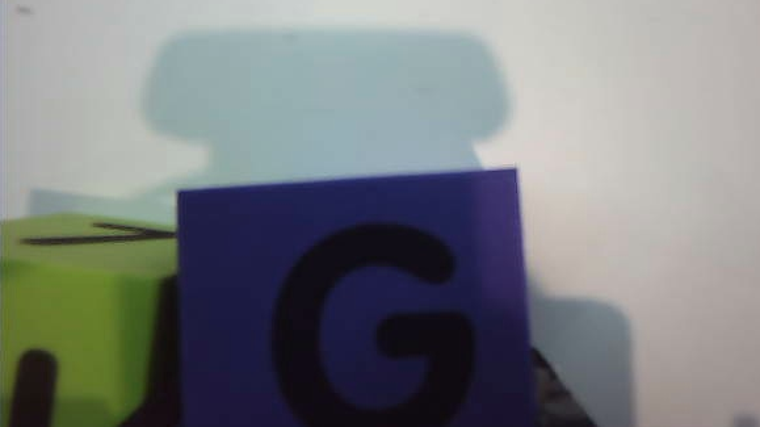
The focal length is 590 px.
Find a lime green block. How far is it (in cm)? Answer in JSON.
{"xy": [91, 304], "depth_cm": 8.5}
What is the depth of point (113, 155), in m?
0.140
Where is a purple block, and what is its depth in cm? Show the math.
Location: (353, 314)
Opposite edges: (181, 318), (525, 307)
Size in pixels = √((525 - 181)² + (318 - 307)²) = 344 px
Physical size ≈ 4.7 cm
Distance from the camera = focal length · physical size / size in pixels = 590 · 4.7 / 344 = 8.1 cm
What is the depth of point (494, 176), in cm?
8.5
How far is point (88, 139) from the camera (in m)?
0.140
